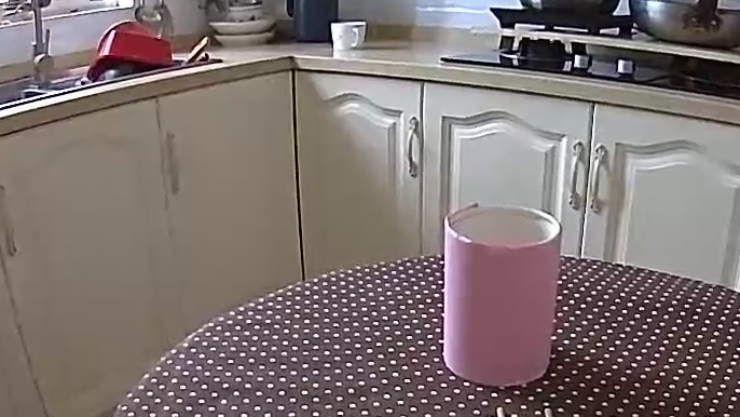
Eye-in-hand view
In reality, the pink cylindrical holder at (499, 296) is 8.0 centimeters wide.
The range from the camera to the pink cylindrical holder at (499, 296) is 44.8 centimeters.
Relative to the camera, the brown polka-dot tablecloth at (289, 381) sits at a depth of 47.0 centimeters.
